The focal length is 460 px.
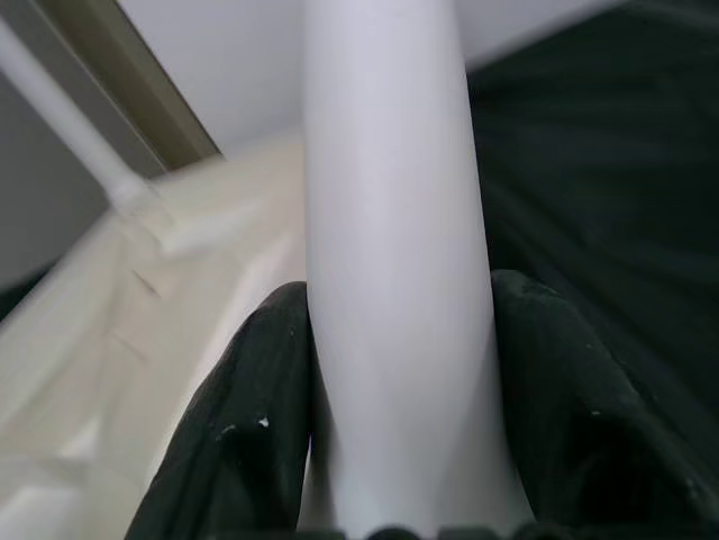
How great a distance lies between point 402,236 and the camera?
75 millimetres

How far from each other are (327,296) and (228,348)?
1.8cm

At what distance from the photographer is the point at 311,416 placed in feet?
0.243

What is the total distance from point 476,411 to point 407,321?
1.8 centimetres

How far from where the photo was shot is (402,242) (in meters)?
0.074

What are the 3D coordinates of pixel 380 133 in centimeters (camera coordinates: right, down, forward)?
(0.3, -2.3, 7.9)

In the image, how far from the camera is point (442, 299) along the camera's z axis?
0.072 metres

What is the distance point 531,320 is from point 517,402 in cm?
1.3

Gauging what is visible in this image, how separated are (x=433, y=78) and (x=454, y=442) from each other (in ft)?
0.205

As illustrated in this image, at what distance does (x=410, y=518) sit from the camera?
0.066 meters

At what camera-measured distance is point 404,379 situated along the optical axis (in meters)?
0.069

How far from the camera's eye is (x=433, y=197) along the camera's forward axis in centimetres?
7.7

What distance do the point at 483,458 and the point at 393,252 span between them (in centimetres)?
3.5

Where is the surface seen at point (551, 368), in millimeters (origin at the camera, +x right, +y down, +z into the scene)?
(26, 14, 61)

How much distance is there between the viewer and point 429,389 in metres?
0.068

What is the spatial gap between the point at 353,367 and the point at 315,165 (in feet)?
0.124

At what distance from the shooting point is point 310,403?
74mm

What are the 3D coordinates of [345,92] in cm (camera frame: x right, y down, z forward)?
(-0.3, -3.2, 8.3)
